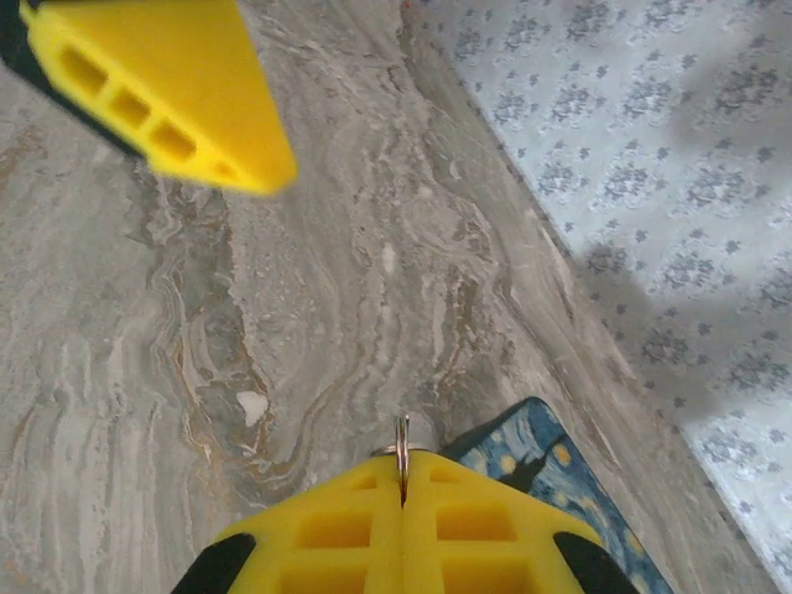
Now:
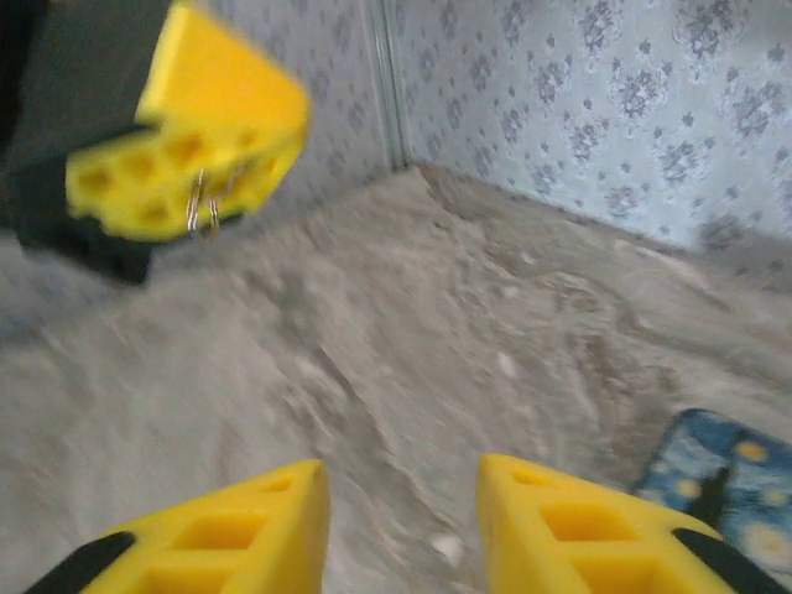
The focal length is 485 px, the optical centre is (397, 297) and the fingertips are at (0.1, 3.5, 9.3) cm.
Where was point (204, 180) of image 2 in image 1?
out of view
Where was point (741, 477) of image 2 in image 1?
[547, 472]
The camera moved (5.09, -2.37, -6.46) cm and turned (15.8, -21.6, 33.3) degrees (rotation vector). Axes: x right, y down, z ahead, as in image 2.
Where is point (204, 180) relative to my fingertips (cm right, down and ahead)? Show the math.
Match in image 1: out of view, so can't triangulate
Estimated depth ≈ 12.9 cm
Right of the camera = (x − centre x) × depth ÷ focal length = (204 − 397) × 12.9 ÷ 485 = -5.1 cm
Down from the camera = (y − centre y) × depth ÷ focal length = (180 − 297) × 12.9 ÷ 485 = -3.1 cm
From the fingertips = (right, down, depth) − fingertips = (-5.1, -3.1, 12.9) − (0.1, 3.5, 9.3) = (-5.2, -6.6, 3.6) cm
Would closing now pinch that exact spot? no
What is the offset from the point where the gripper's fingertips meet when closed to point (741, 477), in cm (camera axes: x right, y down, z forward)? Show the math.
Match in image 1: (547, 472)
Lens distortion: small
Corrected for the turn = (547, 472) rotated by (-15.8, 21.6, -33.3) degrees = (985, 479)
Shift in x = 985 − 741 = 244 px
Pixels from centre = 985 − 397 = 588 px
Depth = (focal length × move right − pixels from centre × move ahead) ÷ shift = (485 × 5.09 − 588 × (-6.46)) ÷ 244 = (2468.65 − (-3798.48)) ÷ 244 = 6267.13 ÷ 244 = 25.7 cm
Right of the camera ≈ 18.5 cm
Down from the camera ≈ 9.7 cm
From the fingertips = (right, down, depth) − fingertips = (18.5, 9.7, 25.7) − (0.1, 3.5, 9.3) = (18.4, 6.2, 16.4) cm
Would closing now pinch that exact spot? no
